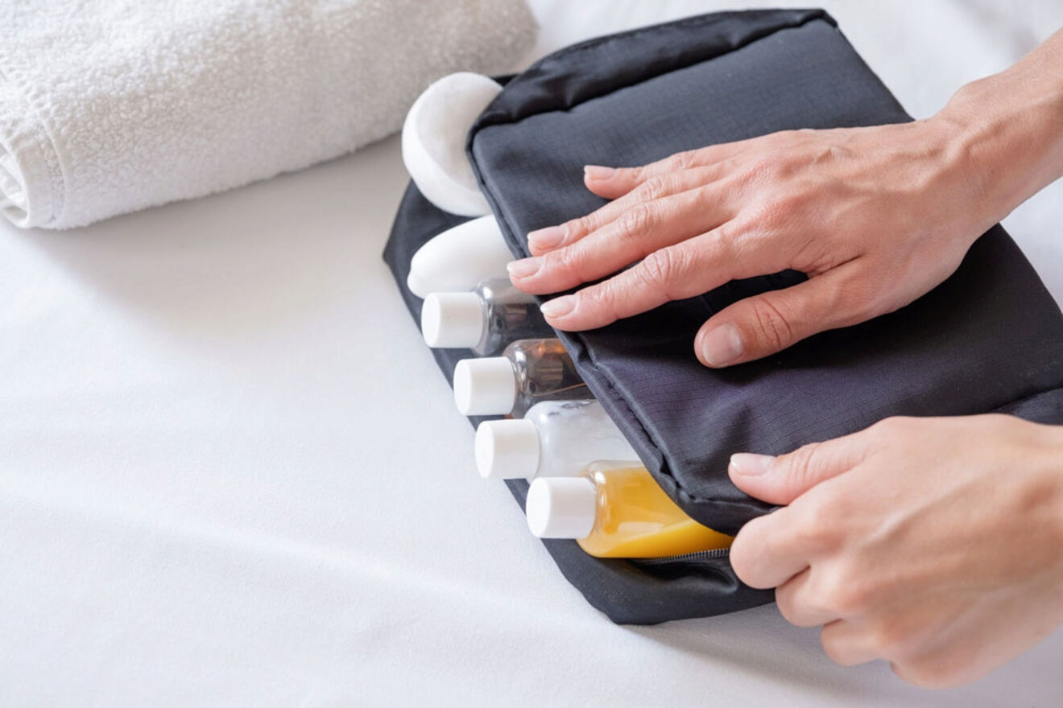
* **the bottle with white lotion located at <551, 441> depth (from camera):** 57.2 cm
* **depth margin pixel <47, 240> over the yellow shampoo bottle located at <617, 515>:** 11.4 cm
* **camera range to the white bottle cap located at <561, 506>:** 54.1 cm
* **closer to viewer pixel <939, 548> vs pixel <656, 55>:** Pixel <939, 548>
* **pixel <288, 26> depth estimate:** 67.3 cm
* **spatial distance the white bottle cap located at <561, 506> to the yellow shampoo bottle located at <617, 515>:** 2.2 cm
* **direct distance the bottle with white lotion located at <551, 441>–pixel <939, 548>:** 14.8 cm
